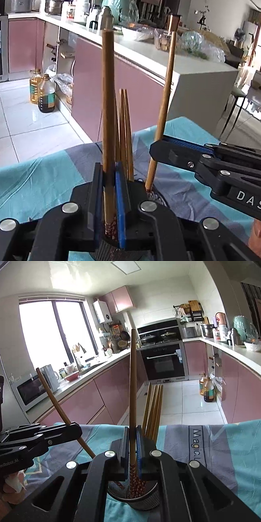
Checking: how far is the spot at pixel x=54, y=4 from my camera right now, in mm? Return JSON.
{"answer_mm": 1517}
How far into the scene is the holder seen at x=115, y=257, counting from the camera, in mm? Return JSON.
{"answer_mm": 191}
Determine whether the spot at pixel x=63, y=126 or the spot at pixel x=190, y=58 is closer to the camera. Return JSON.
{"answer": "spot at pixel x=190, y=58"}
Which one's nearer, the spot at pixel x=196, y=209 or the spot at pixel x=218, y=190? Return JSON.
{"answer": "spot at pixel x=218, y=190"}
